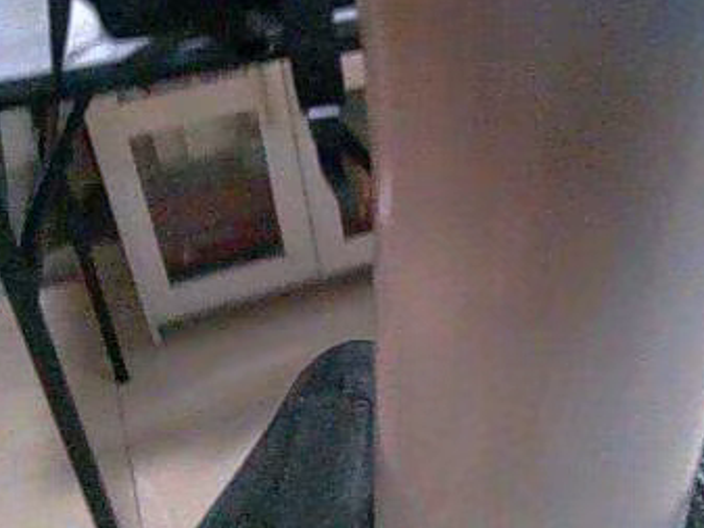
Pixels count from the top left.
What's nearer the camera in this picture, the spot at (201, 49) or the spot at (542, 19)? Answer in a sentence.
Of the spot at (201, 49) and the spot at (542, 19), nearest the camera position is the spot at (542, 19).
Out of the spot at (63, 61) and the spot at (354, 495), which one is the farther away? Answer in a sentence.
Of the spot at (63, 61) and the spot at (354, 495), the one sitting further away is the spot at (63, 61).
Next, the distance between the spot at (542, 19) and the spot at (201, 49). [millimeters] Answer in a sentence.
The segment joining the spot at (542, 19) and the spot at (201, 49) has a length of 723 millimeters.
